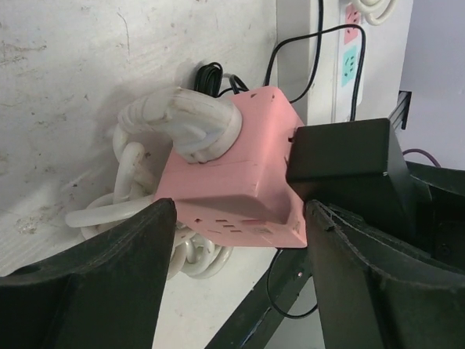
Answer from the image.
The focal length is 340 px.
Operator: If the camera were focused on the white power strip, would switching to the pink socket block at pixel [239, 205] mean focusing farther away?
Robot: No.
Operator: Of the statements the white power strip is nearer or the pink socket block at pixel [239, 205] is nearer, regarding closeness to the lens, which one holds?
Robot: The pink socket block is nearer.
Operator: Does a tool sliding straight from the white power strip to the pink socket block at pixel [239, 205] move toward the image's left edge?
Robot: Yes.
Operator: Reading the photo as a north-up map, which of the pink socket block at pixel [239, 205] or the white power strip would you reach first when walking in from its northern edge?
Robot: The white power strip.
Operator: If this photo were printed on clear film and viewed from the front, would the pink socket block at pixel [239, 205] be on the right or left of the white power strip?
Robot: Left.
